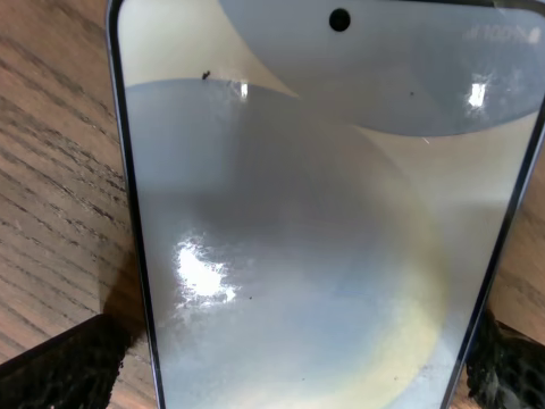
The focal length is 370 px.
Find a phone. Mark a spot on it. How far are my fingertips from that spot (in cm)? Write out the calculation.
Where the fingertips would meet: at (296, 335), depth ≈ 9.5 cm
Phone: at (333, 119), depth ≈ 6.3 cm
Forward = object depth − fingertip depth = 6.3 − 9.5 = -3.2 cm
Right of the fingertips ≈ 0.7 cm
Down from the fingertips ≈ -4.8 cm
Distance = √(forward² + right² + down²) = √((-3.2)² + 0.7² + (-4.8)²) = 5.8 cm
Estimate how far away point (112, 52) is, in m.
0.060
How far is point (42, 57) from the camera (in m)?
0.068
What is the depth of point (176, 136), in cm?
6.5
